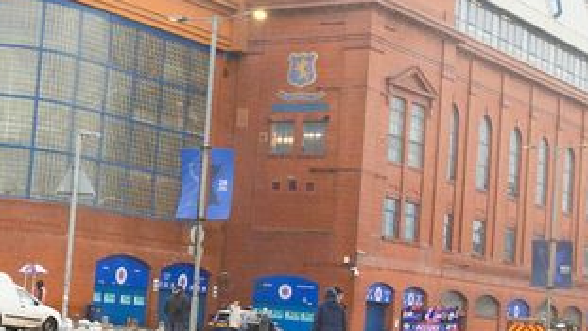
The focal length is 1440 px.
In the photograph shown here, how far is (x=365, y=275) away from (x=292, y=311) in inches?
136

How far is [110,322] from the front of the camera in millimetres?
58262

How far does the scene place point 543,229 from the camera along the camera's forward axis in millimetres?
80688

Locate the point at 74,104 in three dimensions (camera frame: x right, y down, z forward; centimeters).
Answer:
(-876, -240, 5713)

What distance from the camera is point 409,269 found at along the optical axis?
214 feet

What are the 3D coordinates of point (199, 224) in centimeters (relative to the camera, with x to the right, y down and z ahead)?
(-280, 174, 4282)

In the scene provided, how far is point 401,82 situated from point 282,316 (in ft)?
38.1

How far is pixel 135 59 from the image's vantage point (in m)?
59.9

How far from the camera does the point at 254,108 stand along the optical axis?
6433 centimetres

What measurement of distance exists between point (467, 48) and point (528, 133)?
9.84 m

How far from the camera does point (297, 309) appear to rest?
202 feet

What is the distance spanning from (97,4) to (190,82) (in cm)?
701

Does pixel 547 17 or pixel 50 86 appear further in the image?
pixel 547 17

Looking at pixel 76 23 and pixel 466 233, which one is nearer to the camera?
pixel 76 23

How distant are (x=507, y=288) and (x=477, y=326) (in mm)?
4070

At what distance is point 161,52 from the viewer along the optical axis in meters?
61.2

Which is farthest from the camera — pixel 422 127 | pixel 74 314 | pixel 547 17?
pixel 547 17

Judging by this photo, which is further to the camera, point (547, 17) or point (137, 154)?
point (547, 17)

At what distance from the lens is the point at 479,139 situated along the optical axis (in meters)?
73.0

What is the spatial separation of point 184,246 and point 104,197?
524cm

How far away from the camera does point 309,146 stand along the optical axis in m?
62.9

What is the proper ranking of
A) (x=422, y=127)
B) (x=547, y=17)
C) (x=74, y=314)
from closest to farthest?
(x=74, y=314) → (x=422, y=127) → (x=547, y=17)

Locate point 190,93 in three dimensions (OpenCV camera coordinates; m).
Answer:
(-4.54, -3.14, 62.89)
